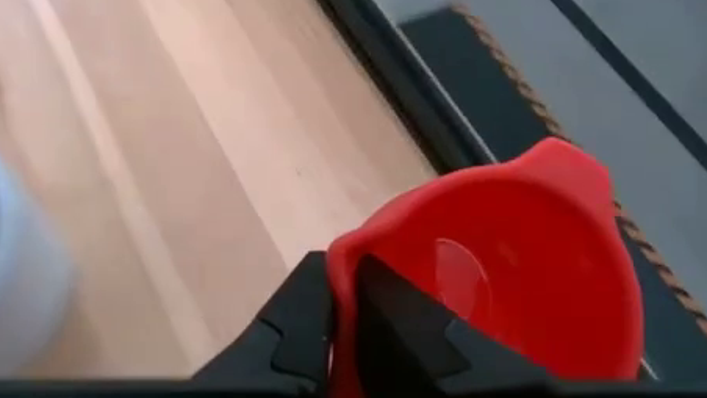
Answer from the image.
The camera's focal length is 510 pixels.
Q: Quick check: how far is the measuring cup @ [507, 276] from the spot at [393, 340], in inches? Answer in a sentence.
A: The segment joining the measuring cup @ [507, 276] and the spot at [393, 340] has a length of 2 inches.
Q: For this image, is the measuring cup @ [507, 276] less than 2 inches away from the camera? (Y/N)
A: N
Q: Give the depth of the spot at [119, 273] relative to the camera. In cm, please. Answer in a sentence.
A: The camera sees the spot at [119, 273] at a depth of 23 centimetres.
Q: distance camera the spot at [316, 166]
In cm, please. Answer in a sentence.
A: From the lens, the spot at [316, 166] is about 27 centimetres away.
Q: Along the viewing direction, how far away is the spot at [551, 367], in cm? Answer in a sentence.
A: From where the picture was taken, the spot at [551, 367] is about 12 centimetres away.
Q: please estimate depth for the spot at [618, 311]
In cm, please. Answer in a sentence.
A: The camera sees the spot at [618, 311] at a depth of 11 centimetres.
